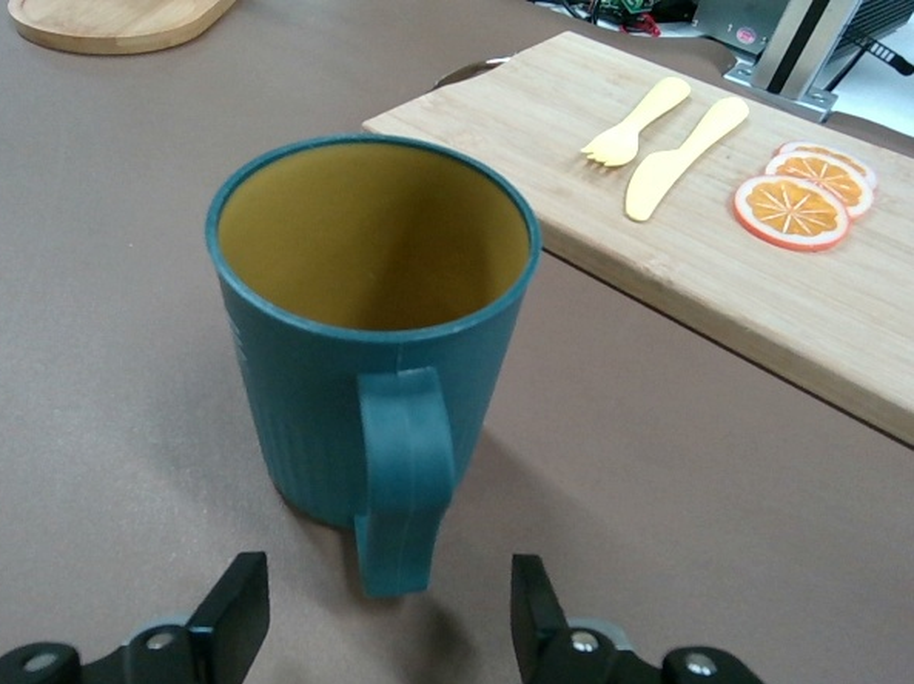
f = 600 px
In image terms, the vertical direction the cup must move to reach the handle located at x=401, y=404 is down.
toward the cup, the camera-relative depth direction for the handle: farther
